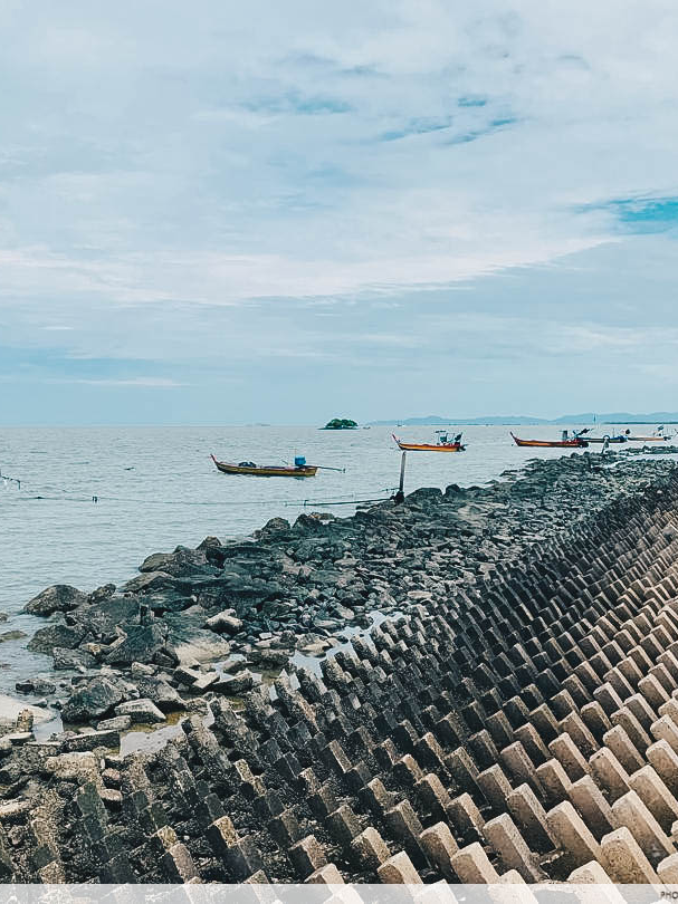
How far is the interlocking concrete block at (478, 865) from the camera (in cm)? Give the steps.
Edge pixels: (451, 865), (493, 865)
Actual span ≈ 20.7 cm
Span in the image = 493 − 451 = 42 px
Focal length ≈ 790 px
Depth = focal length × actual span ÷ span in the image = 790 × 20.7 ÷ 42 = 389.4 cm
